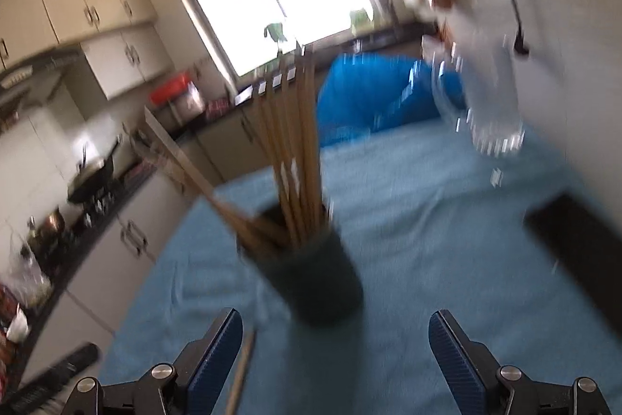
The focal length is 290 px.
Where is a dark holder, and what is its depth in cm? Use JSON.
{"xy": [317, 281], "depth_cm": 21.9}
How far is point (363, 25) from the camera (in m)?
1.509
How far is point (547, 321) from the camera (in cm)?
17.5
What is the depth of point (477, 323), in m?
0.203
